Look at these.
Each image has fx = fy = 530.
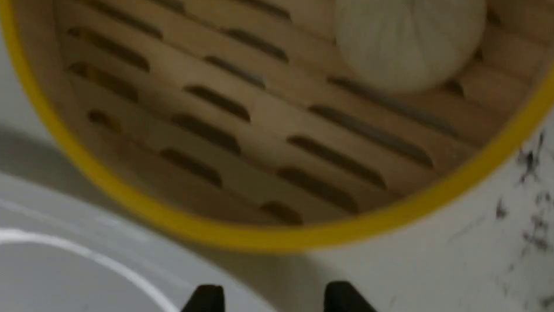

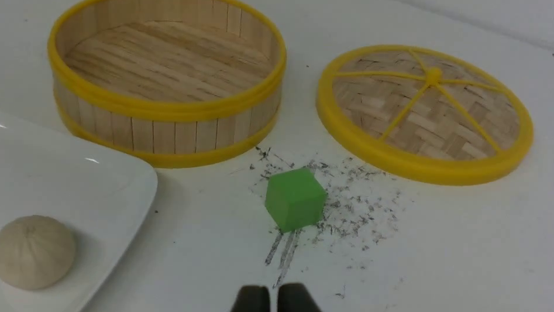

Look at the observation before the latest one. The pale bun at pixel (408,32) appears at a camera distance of 217 mm.
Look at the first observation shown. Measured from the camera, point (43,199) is 259 mm away.
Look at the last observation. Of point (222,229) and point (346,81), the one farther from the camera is point (346,81).
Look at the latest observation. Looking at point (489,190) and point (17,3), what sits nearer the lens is point (489,190).
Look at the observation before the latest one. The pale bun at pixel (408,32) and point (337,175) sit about 63 mm from each other.
